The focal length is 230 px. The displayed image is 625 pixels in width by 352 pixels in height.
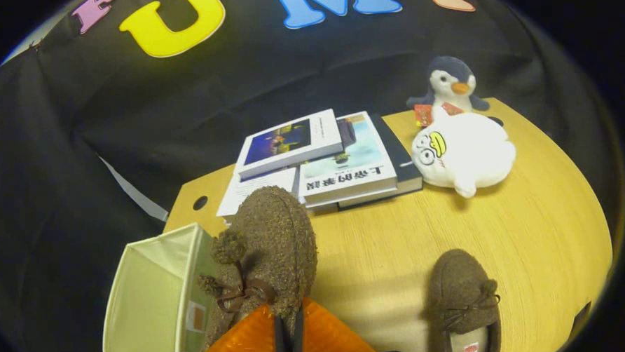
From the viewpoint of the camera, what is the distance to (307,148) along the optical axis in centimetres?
44.5

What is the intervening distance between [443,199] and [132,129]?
0.964m

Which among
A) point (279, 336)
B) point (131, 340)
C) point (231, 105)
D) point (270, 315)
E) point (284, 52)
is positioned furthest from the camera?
point (231, 105)

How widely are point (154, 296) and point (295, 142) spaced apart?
451 mm

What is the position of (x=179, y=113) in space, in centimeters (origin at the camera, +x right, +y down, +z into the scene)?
(-43.2, -25.7, 65.4)

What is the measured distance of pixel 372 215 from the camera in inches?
15.38

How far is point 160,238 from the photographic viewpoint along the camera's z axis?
0.285m

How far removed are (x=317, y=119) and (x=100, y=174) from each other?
0.894 m

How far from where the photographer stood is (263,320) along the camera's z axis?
0.313 ft

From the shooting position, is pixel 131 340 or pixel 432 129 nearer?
pixel 131 340

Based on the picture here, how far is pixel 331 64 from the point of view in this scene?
60.6 cm

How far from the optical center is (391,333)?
0.223 metres

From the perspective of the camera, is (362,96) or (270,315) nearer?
(270,315)

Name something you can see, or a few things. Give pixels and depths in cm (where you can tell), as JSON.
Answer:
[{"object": "brown fuzzy slipper", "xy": [268, 251]}, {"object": "cream fabric storage box", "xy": [150, 299], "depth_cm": 27.5}, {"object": "wooden table", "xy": [534, 230]}]

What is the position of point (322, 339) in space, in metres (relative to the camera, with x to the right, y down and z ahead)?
(0.007, 0.084, 0.079)

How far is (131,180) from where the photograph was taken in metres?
0.792

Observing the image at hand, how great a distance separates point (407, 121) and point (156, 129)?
80.7cm

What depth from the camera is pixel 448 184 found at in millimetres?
349
